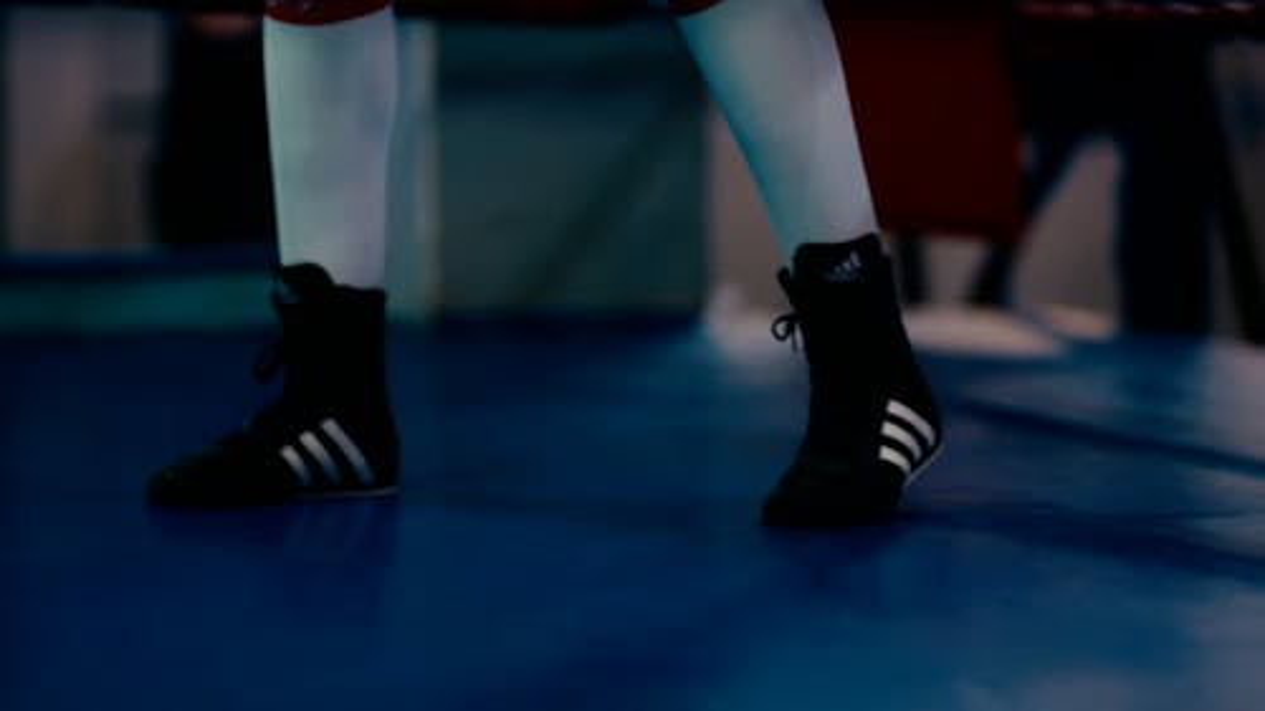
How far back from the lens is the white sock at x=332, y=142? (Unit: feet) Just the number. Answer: 8.0
